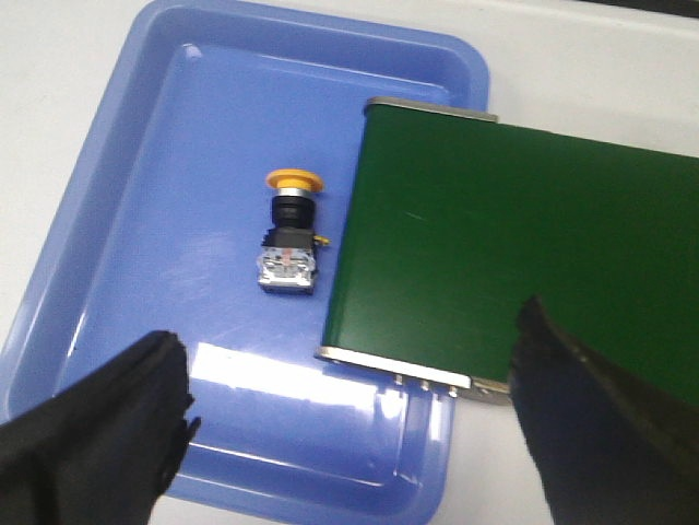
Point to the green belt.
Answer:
(513,264)

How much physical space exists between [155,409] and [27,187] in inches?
13.71

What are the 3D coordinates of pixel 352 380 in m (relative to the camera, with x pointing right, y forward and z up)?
(0.001, 0.333, -0.088)

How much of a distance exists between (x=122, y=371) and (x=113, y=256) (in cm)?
29.7

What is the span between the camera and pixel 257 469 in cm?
30.7

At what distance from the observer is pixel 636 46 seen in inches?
16.61

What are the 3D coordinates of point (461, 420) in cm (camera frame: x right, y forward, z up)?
(6.8, 32.8, -11.1)

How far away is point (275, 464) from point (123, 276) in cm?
15.5

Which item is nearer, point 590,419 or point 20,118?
point 590,419

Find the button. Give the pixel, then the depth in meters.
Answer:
[288, 232], 0.339 meters

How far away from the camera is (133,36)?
1.260ft

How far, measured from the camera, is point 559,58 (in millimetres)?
417

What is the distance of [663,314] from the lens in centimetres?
28.4

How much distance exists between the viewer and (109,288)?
1.153 feet

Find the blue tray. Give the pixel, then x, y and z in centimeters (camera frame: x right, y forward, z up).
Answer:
(130, 164), at (-15.4, 37.8, 5.2)

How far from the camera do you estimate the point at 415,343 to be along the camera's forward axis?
0.906 feet

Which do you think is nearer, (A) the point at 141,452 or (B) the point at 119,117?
(A) the point at 141,452

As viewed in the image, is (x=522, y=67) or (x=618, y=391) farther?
(x=522, y=67)

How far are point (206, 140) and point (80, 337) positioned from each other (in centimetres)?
15.7

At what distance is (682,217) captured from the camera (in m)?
0.302
